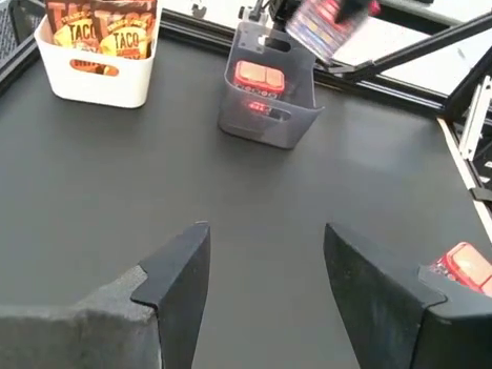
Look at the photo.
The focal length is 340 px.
Which thirds line could the orange-brown sachet at pixel (x=124, y=18) reach without crossing the centre of the frame: left or right? Left
If a spotlight crossed the photo starting at the right edge, would it light the white bin at pixel (x=118, y=90) before or after lighting the centre? After
